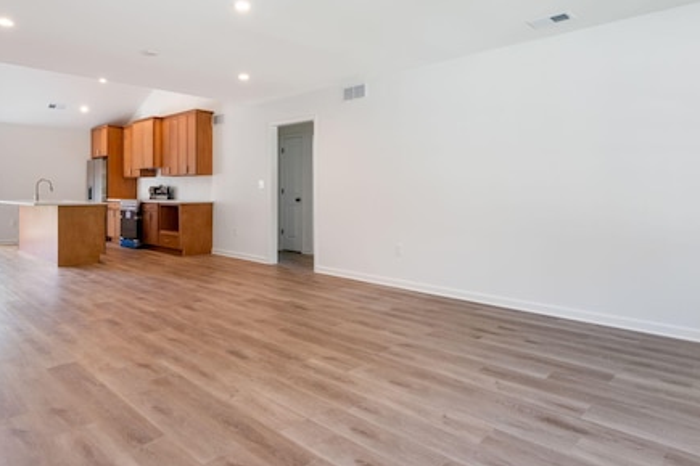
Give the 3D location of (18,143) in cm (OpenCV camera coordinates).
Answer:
(-689, -187, 860)

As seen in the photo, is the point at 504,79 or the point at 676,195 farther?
the point at 504,79

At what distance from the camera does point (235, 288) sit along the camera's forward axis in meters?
4.86

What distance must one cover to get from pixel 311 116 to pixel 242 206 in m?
2.06

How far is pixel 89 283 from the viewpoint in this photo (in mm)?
4921

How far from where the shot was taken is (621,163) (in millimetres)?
3580

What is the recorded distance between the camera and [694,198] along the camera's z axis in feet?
10.9

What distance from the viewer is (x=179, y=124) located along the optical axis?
24.8ft

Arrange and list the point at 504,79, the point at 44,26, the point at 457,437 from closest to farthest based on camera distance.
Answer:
the point at 457,437, the point at 44,26, the point at 504,79

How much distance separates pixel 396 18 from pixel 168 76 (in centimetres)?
292

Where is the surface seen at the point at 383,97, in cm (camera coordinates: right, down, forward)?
(38, -160, 502)

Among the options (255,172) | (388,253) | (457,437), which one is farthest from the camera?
(255,172)

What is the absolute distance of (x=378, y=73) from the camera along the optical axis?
4941 millimetres

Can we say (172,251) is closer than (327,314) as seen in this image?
No

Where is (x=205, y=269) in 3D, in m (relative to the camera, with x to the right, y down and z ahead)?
(-2.04, 0.49, 6.04)

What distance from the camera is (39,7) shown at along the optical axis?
9.86 feet

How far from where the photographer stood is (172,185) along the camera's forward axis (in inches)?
329

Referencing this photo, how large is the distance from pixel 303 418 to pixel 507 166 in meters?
3.05

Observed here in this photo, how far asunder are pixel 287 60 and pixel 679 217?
3.64 meters

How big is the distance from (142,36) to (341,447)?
3.60 meters

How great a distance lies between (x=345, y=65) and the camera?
456cm

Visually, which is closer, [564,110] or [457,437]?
[457,437]

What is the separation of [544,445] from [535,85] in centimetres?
309
